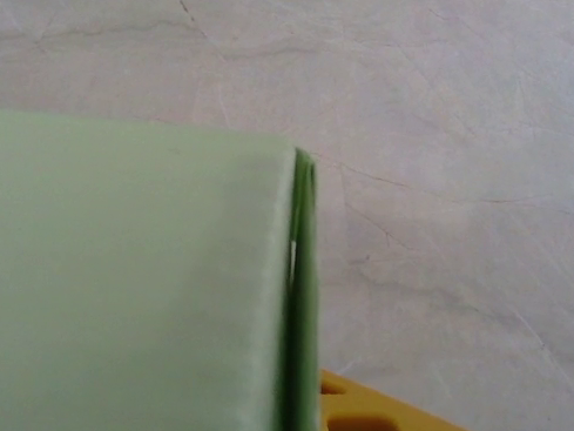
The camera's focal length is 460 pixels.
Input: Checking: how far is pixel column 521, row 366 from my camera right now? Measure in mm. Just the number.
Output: 138
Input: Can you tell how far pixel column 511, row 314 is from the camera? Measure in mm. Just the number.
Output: 146
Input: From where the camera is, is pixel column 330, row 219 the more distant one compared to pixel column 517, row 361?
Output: Yes
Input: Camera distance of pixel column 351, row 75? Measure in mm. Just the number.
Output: 200
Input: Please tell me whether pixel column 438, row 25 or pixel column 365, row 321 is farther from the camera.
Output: pixel column 438, row 25
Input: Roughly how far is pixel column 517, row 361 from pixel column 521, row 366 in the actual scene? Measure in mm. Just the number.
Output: 2
